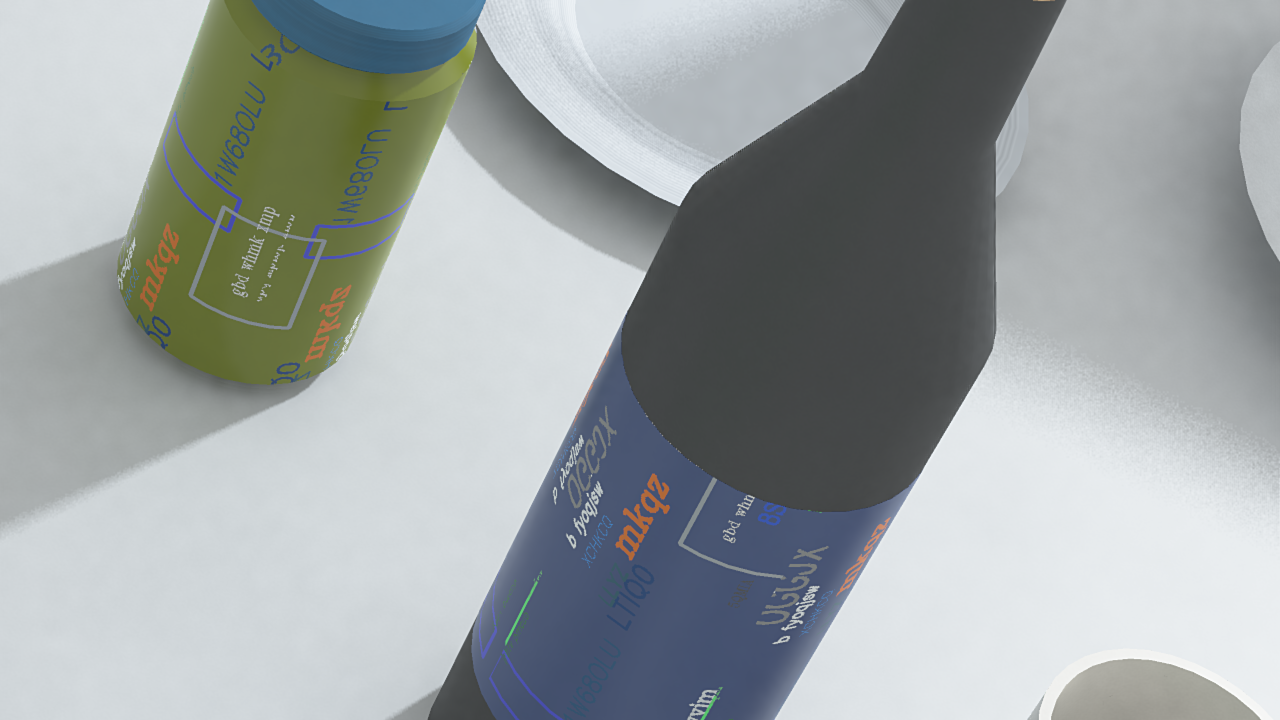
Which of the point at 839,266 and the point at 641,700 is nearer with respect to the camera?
the point at 839,266

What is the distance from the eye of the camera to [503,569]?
933 mm

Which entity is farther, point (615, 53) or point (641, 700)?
point (615, 53)

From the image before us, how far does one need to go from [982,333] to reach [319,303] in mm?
228

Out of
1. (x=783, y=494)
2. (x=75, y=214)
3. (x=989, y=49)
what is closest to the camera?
(x=989, y=49)

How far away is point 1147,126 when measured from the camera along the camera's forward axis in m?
1.250

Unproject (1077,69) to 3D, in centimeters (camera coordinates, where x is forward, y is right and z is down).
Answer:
(125.8, 14.2, -9.4)

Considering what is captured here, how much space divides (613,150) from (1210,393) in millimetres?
197

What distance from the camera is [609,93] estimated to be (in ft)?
3.806

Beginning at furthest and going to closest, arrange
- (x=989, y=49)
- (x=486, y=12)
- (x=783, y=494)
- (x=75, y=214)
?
(x=486, y=12), (x=75, y=214), (x=783, y=494), (x=989, y=49)

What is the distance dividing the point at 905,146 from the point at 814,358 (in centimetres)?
5.1

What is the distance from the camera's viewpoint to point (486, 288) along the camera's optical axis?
109.3 cm

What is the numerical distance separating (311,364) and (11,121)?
117 millimetres

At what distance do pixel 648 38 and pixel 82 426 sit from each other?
26.0 cm

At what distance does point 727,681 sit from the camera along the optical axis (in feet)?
2.951

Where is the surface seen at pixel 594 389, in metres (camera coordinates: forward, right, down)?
(0.887, -0.010, 0.007)

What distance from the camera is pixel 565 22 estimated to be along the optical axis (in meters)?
1.175

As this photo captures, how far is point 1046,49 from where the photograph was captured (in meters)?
1.259

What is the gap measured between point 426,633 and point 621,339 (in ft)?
0.505

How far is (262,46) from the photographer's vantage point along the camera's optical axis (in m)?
0.956

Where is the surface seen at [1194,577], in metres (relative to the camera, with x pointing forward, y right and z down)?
(1.112, 0.159, 0.062)

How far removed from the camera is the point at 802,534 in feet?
2.830

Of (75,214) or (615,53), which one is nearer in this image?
(75,214)
